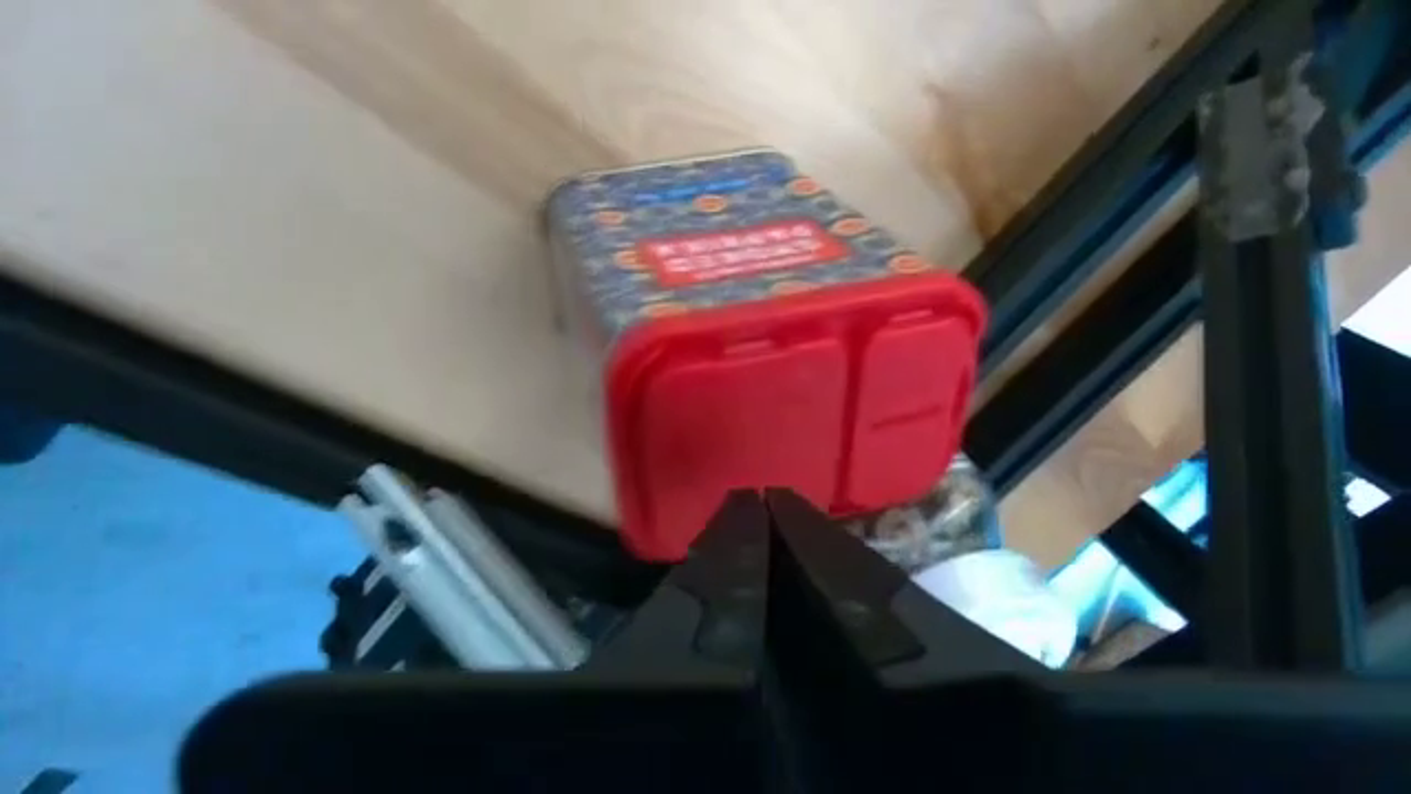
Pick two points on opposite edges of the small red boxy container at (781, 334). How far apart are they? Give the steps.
Actual span ~ 6.0 cm
Edges: (603, 374), (967, 283)
Span in pixels = sqrt((967 - 603)**2 + (374 - 283)**2) = 375 px
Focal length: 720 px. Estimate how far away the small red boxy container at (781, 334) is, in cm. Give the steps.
Depth = focal length * actual span / span in pixels = 720 * 6.0 / 375 = 11.5 cm
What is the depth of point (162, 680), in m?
1.10
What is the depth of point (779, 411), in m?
0.12
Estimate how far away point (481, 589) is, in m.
0.19
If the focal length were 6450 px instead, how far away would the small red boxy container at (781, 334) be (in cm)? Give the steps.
Depth = focal length * actual span / span in pixels = 6450 * 6.0 / 375 = 103.2 cm
